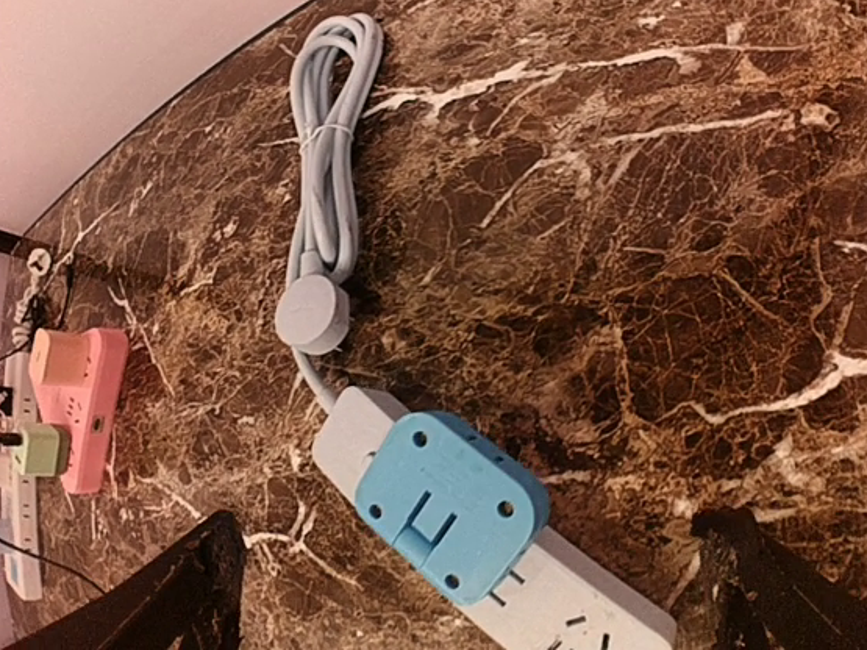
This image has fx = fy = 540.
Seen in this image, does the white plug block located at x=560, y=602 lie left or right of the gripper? Right.
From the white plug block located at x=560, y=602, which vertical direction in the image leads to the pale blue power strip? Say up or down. Up.
